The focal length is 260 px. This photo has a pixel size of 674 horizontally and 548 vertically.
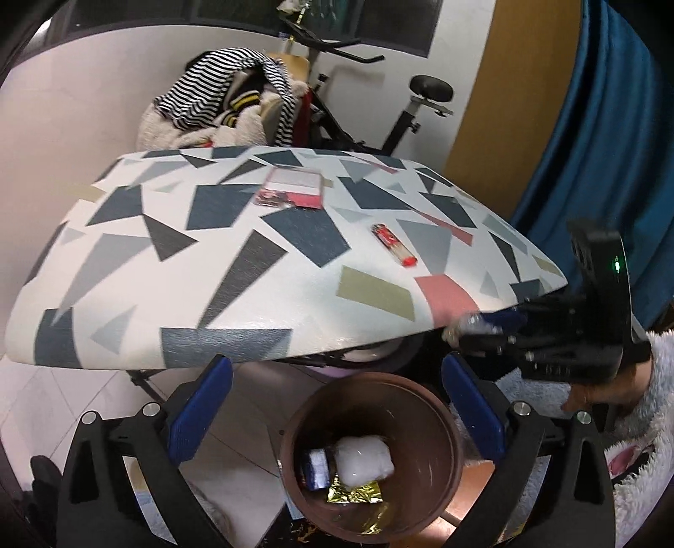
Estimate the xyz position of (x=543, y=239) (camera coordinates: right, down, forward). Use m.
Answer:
(0.622, -0.122, 0.584)

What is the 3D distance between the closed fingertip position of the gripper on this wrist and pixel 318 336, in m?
0.097

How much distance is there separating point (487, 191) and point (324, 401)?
0.808 metres

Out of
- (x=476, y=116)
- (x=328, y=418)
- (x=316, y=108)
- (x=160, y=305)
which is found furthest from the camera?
(x=316, y=108)

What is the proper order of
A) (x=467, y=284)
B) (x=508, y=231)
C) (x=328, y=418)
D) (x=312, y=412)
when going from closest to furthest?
(x=467, y=284), (x=312, y=412), (x=328, y=418), (x=508, y=231)

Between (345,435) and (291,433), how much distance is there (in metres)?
0.251

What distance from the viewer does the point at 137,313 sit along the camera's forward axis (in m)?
0.190

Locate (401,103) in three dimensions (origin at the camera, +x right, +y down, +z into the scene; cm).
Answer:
(35.5, -95.2, 112.8)

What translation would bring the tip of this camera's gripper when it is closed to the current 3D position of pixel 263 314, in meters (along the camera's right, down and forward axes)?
(-0.064, -0.004, 0.096)

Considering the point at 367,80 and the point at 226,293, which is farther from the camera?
the point at 367,80

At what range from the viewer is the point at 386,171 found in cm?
60.3

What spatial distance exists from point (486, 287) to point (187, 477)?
0.737m

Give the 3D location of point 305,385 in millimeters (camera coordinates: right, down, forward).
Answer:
(-82, 291, 679)

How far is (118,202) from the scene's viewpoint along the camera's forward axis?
30.9 centimetres

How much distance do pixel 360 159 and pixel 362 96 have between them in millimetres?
904

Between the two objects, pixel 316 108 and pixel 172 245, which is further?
pixel 316 108

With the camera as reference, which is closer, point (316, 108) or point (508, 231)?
point (508, 231)

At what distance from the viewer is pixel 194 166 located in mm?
445

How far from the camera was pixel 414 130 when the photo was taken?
99.4cm

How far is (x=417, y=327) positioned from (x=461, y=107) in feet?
4.358

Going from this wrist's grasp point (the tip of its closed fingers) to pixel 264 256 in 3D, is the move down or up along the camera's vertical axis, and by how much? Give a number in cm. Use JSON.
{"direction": "up", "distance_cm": 6.1}

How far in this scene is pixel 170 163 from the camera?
0.449 metres

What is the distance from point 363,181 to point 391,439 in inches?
21.18

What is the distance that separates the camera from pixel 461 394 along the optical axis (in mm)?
90

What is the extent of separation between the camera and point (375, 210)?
41.6 cm

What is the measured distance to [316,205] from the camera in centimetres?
37.8

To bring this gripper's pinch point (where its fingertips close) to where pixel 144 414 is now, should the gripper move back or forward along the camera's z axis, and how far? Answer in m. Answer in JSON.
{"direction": "back", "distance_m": 0.070}
